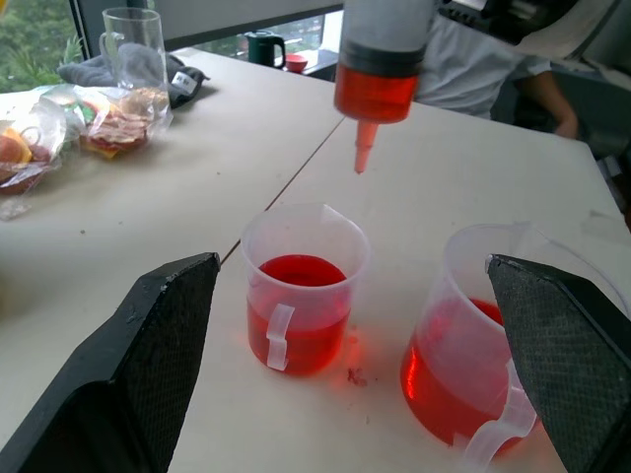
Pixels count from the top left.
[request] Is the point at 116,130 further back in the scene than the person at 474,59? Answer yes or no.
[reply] No
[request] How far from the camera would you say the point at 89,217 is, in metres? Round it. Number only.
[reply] 0.35
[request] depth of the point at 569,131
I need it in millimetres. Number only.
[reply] 1005
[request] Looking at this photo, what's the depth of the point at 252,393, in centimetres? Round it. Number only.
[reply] 24
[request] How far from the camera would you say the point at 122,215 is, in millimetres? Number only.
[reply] 358
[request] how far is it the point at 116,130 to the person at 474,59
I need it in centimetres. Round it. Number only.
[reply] 85
